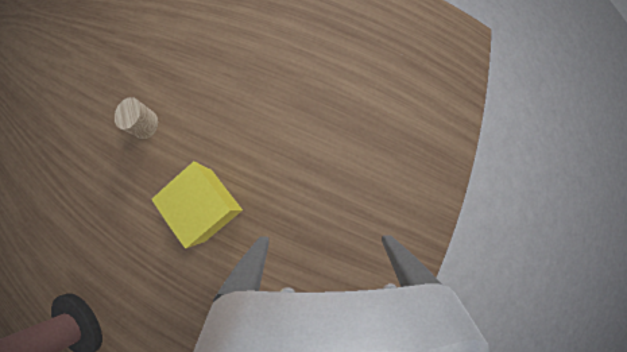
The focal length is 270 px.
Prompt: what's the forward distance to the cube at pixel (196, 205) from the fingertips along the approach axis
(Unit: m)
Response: 0.070 metres along the approach axis.

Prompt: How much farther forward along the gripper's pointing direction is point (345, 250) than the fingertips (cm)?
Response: Around 10.6 centimetres to go.

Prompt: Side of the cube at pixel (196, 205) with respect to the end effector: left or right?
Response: The cube at pixel (196, 205)? left.

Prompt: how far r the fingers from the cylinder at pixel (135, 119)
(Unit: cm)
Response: About 22.6 centimetres from the cylinder at pixel (135, 119).

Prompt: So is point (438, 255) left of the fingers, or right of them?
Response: Should be right.

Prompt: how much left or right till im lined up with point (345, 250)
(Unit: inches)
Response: Roughly 1.2 inches right for point (345, 250).

